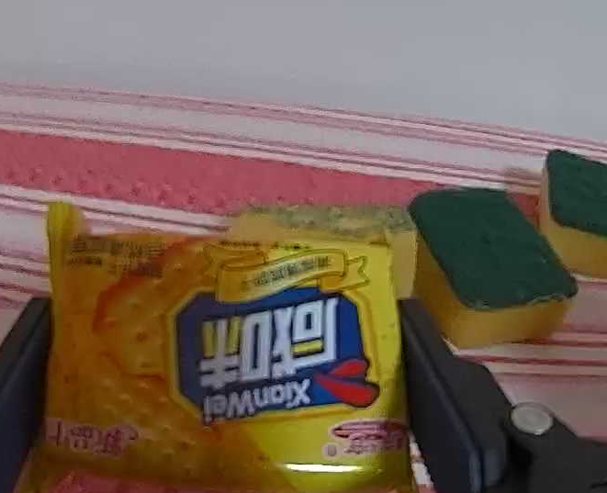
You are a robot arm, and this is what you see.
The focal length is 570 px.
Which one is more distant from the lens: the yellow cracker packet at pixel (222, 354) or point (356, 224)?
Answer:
point (356, 224)
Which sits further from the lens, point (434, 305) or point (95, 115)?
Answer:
point (95, 115)
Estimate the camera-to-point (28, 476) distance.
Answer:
9.4 centimeters
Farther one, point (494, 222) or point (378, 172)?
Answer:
point (378, 172)
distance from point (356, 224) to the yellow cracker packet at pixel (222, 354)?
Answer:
10.5 centimeters
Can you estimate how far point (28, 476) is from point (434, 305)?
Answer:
15.4 centimeters
